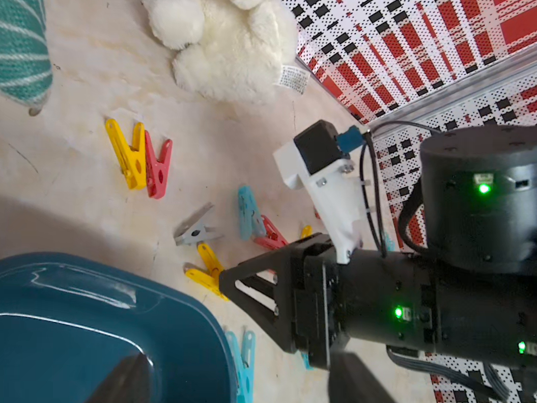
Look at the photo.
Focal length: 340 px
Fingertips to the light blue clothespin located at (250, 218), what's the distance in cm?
Around 27.2 cm.
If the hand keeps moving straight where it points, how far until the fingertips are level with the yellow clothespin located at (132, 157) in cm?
Around 18.7 cm.
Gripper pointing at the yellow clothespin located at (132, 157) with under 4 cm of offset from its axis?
No.
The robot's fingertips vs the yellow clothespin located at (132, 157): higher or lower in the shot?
Lower.
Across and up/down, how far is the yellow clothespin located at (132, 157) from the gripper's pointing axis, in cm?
Left: 8.3 cm; down: 2.1 cm.
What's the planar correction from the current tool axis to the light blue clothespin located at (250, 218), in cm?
Right: 1.5 cm; down: 11.4 cm.
